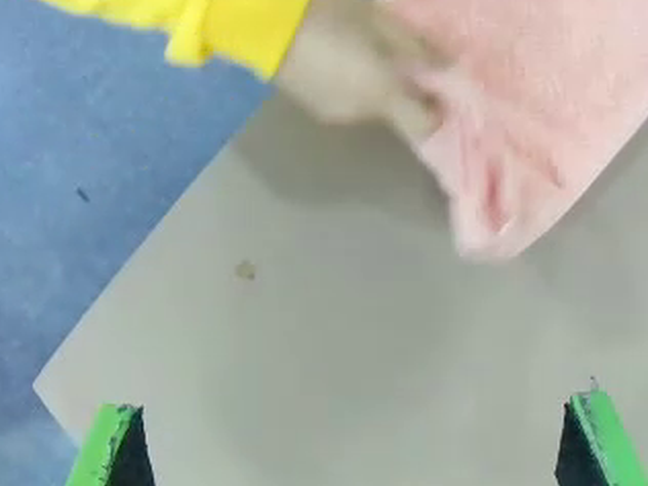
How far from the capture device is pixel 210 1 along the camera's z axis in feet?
1.487

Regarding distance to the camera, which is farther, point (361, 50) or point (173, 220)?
point (173, 220)

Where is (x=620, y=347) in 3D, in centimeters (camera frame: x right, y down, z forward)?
(24.4, 8.8, 57.9)

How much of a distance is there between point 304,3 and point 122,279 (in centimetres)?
37.6

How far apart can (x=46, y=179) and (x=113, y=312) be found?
4.045 feet

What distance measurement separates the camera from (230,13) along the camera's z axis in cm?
45.7

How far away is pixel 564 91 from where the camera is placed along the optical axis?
1.904ft

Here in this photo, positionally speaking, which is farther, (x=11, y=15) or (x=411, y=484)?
(x=11, y=15)

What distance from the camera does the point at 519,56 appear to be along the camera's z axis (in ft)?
1.958

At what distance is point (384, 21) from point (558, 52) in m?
0.184

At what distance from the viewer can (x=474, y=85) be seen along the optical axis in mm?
577

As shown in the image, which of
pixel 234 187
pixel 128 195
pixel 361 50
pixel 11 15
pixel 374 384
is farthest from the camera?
pixel 11 15

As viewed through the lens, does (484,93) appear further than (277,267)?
No

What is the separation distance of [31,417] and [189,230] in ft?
4.233

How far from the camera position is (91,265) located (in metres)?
1.745

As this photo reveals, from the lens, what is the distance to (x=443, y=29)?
24.47 inches

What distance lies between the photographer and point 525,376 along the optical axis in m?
0.599

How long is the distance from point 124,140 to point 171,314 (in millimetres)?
1158

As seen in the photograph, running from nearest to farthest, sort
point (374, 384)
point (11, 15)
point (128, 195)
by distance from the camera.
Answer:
point (374, 384)
point (128, 195)
point (11, 15)

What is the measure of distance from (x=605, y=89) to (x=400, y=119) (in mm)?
203

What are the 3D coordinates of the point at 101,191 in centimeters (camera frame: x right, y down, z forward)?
(-54.4, -12.2, 176.3)

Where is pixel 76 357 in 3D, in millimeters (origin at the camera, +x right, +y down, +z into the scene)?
(-253, 119, 730)

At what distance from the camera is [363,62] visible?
1.526 feet
